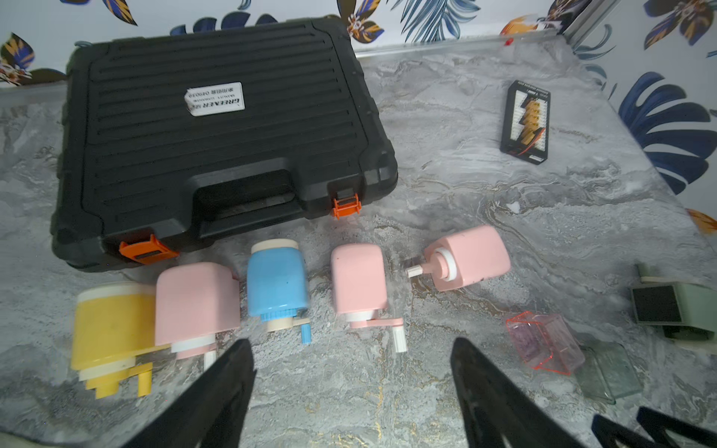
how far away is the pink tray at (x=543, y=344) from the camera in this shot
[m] Roughly 0.316m.
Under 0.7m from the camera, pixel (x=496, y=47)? yes
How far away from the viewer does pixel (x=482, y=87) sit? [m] About 0.463m from the camera.
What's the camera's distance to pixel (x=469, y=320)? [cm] That's 32.1cm.
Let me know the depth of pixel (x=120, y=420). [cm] Maybe 25.4cm.
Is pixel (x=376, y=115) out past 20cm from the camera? yes
